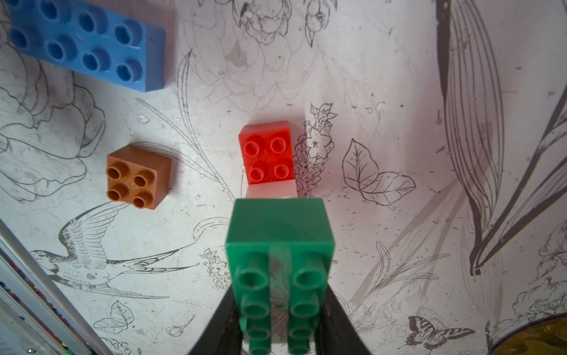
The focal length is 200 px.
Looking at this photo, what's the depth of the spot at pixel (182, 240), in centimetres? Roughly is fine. 18
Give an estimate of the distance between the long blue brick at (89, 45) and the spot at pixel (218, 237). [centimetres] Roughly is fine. 14
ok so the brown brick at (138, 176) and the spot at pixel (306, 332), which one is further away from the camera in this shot brown brick at (138, 176)
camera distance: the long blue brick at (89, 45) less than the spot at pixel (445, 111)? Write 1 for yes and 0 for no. 1
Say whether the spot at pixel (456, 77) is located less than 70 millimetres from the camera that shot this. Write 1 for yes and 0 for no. 0
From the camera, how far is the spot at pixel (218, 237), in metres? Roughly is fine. 0.18
